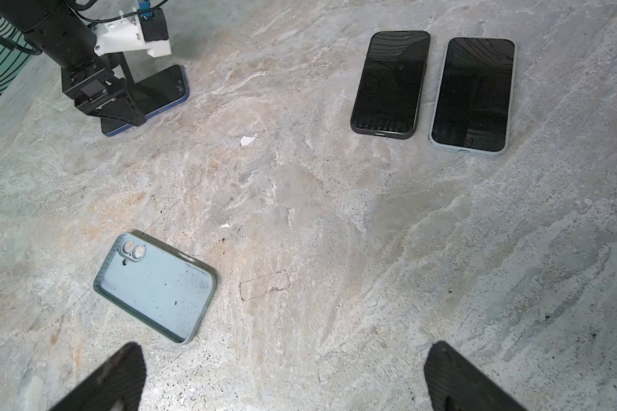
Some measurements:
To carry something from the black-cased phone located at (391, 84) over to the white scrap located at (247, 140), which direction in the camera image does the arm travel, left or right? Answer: left
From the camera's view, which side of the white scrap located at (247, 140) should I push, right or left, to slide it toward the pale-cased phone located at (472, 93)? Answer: left
